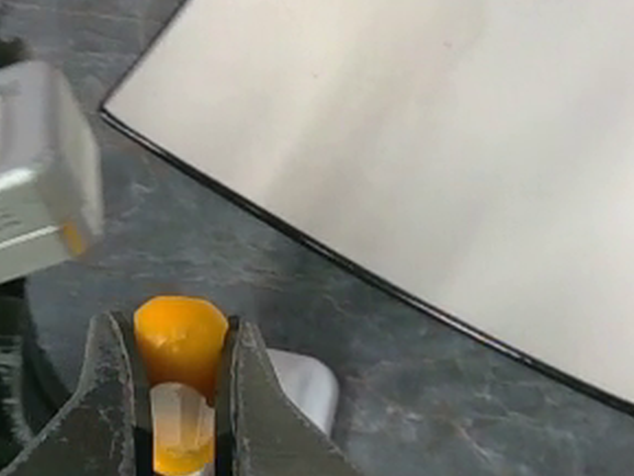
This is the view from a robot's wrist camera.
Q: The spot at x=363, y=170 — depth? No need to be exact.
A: Along the camera's viewing axis, the spot at x=363, y=170 is 30 centimetres out.
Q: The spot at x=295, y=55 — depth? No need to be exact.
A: Along the camera's viewing axis, the spot at x=295, y=55 is 32 centimetres out.
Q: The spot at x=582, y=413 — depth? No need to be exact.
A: Along the camera's viewing axis, the spot at x=582, y=413 is 28 centimetres out.
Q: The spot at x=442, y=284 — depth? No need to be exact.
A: Along the camera's viewing axis, the spot at x=442, y=284 is 28 centimetres out.
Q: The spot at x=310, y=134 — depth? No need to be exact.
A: Along the camera's viewing axis, the spot at x=310, y=134 is 31 centimetres out.
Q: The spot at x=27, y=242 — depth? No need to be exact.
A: Along the camera's viewing axis, the spot at x=27, y=242 is 16 centimetres out.
